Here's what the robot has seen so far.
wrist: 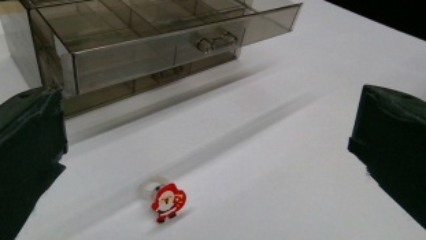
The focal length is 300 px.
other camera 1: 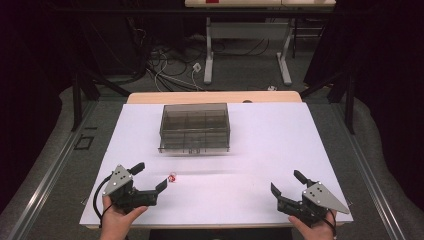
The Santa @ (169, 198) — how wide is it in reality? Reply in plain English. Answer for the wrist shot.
The breadth of the Santa @ (169, 198) is about 23 mm.
